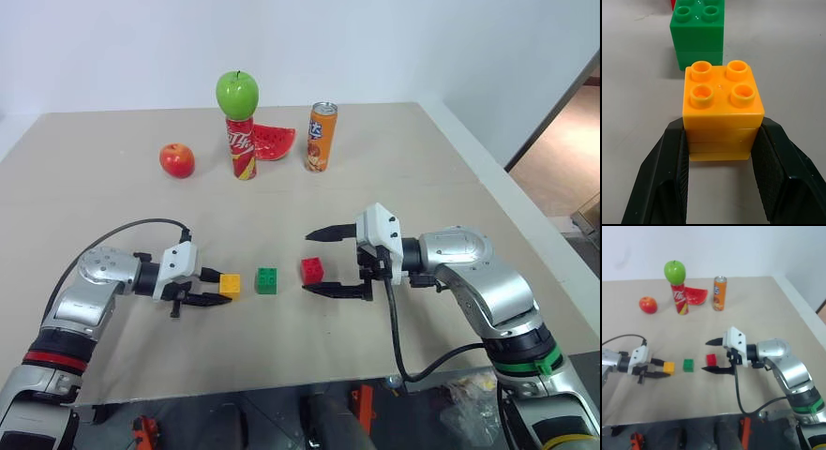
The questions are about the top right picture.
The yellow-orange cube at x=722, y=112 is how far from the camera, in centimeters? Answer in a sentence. It's roughly 7cm from the lens.
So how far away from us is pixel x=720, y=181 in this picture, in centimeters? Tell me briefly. About 9cm.
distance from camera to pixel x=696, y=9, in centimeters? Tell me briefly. 11cm from the camera.
